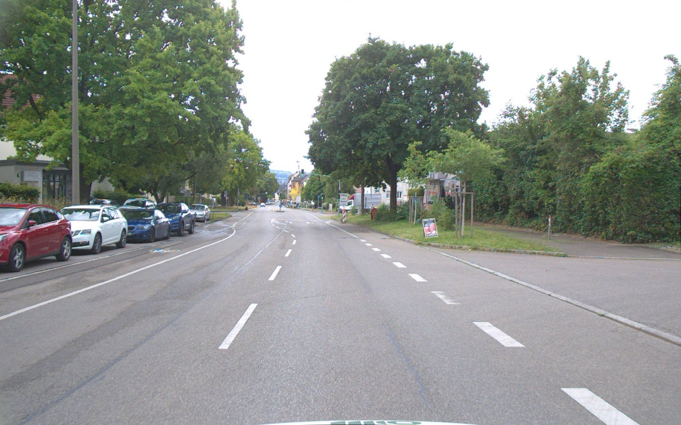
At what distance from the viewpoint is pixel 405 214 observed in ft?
140

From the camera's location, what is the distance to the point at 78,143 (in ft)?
77.5

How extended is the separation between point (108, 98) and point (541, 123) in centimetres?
2477

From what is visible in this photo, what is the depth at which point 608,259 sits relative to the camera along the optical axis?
671 inches

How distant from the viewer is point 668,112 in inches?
823

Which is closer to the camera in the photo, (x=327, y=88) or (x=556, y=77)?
(x=556, y=77)

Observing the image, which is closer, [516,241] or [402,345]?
[402,345]

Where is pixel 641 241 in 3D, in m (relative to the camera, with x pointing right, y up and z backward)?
(10.61, -1.11, -20.60)

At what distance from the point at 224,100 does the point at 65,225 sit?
69.7 feet

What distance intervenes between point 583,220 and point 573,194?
4.60ft

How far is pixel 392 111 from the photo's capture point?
4162 cm

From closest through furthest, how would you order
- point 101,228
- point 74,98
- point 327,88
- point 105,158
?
point 101,228 → point 74,98 → point 105,158 → point 327,88

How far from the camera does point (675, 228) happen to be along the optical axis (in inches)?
785

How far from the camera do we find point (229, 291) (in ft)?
34.7

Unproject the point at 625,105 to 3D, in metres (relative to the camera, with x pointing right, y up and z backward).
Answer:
(12.08, 4.27, -24.73)

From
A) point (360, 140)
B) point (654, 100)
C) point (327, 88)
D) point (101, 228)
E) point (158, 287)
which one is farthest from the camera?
point (327, 88)

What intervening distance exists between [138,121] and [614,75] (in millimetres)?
21848

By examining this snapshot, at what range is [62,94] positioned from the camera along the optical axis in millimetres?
31480

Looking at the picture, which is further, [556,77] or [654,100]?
[556,77]

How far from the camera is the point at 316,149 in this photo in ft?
146

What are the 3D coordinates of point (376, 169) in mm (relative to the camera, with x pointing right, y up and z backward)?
(2954, 3660, -55071)

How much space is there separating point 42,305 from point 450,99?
36.6m

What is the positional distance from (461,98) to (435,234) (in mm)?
19596
